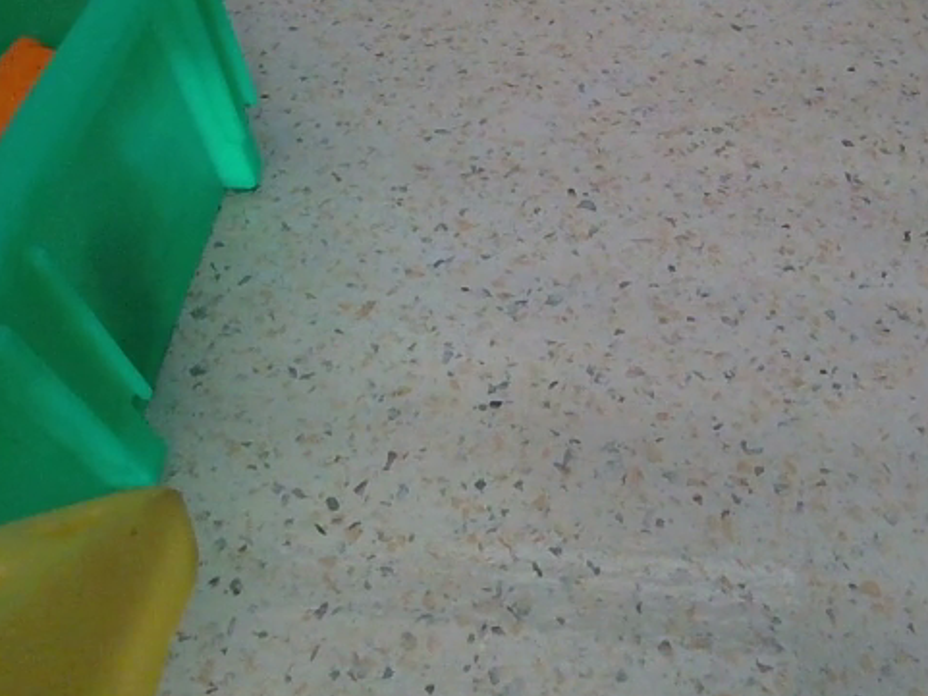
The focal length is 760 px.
[request] How far is the green bin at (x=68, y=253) from the end of the gripper fingers, in inches? Answer in JSON.
[reply] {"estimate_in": 4.2}
